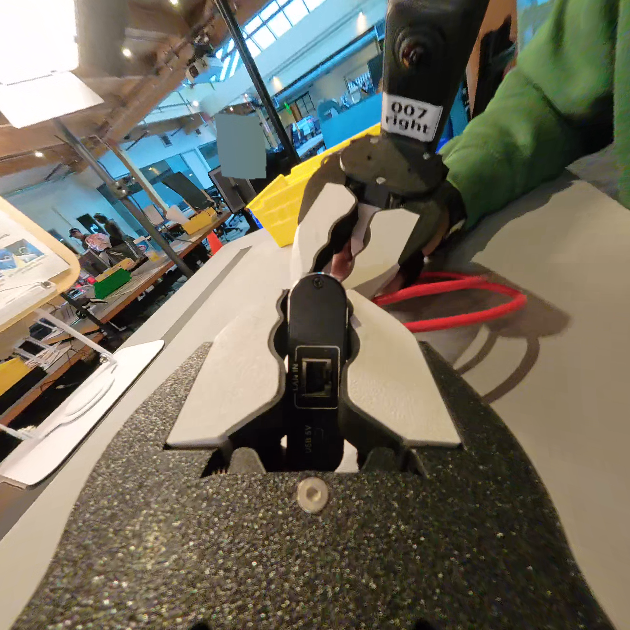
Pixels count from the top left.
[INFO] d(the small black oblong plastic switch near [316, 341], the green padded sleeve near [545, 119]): 34.9 centimetres
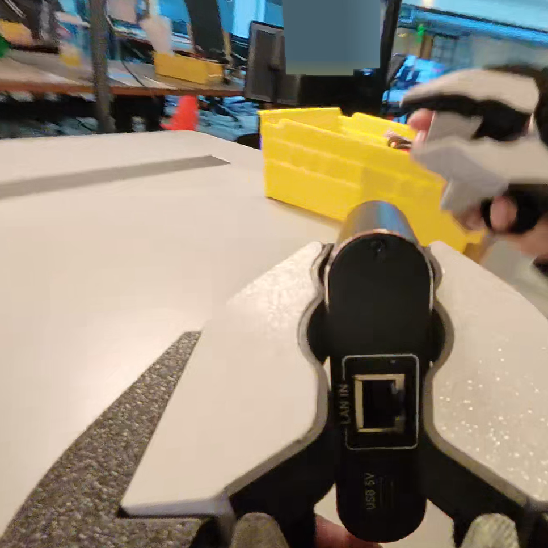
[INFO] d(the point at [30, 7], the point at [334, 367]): 387.3 centimetres
